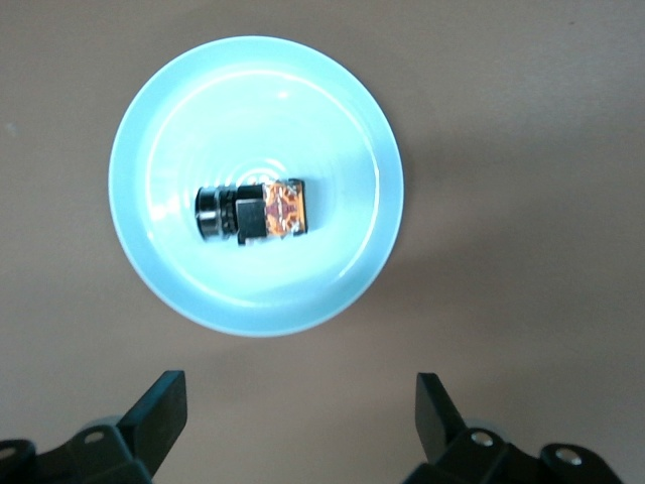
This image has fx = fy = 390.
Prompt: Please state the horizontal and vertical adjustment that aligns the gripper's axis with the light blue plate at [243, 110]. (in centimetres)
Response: For the TCP to aim directly at the light blue plate, the required in-plane correction is 4.3 cm left and 14.1 cm up.

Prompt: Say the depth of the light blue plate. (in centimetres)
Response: The camera is separated from the light blue plate by 25.0 cm.

